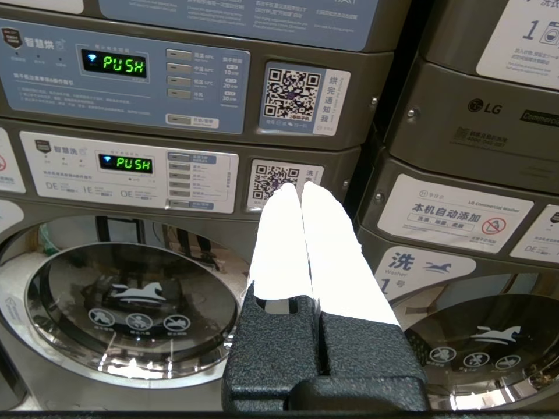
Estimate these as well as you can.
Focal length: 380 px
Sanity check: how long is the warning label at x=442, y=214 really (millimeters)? Best guess, 197mm.
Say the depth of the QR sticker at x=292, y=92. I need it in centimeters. It's 45.4cm away.
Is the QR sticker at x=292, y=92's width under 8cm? yes
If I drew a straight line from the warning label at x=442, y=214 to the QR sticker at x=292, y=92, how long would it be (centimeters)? I'd say 28.8cm.
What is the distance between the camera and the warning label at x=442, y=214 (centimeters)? Somewhere near 55.4cm.
